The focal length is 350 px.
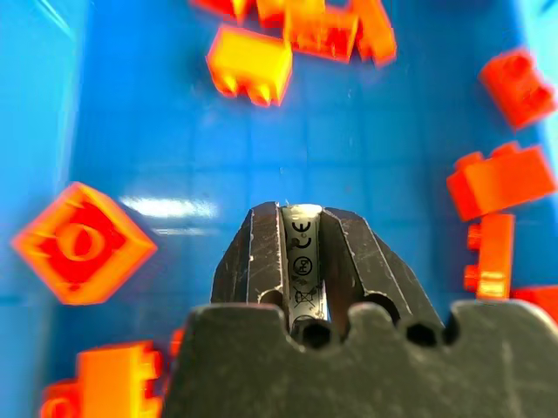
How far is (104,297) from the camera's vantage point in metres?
0.129

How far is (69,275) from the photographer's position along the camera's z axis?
0.381ft

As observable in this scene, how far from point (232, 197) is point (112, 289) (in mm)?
58

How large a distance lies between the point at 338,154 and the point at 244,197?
4.3 cm

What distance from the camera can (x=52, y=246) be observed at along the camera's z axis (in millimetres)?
119

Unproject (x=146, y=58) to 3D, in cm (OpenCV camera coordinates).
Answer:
(-6.0, -7.0, 16.1)

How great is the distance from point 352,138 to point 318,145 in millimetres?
15

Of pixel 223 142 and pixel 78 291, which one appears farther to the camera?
pixel 223 142

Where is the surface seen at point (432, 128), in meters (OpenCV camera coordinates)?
(0.067, -0.034, 0.147)

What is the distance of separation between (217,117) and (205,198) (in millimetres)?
37

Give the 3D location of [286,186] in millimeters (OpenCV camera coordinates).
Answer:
(5, -9, 142)

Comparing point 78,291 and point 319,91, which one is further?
point 319,91

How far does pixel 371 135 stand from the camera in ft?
0.482

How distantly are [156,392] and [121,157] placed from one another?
9.5cm

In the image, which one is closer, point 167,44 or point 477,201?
point 477,201

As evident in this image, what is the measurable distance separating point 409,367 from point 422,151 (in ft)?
0.381

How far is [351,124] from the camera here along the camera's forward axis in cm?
14.8

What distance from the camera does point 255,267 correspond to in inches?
2.70

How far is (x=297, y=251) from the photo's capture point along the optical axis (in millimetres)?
101

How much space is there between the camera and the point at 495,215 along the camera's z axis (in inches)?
4.89

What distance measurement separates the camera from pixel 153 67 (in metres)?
0.159
